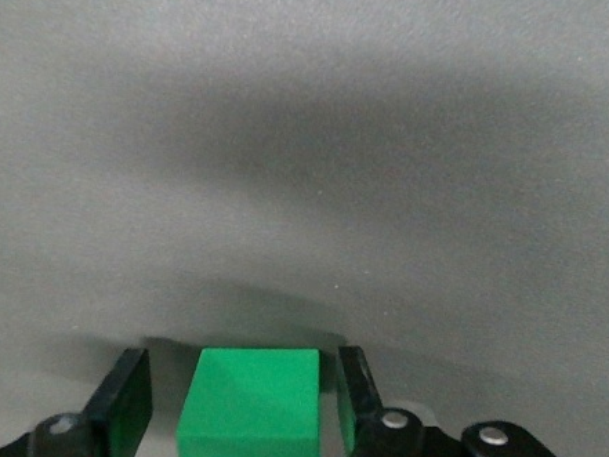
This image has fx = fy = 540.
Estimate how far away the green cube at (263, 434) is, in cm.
12.8
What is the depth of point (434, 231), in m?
0.139
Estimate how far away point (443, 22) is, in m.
0.123
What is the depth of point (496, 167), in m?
0.133
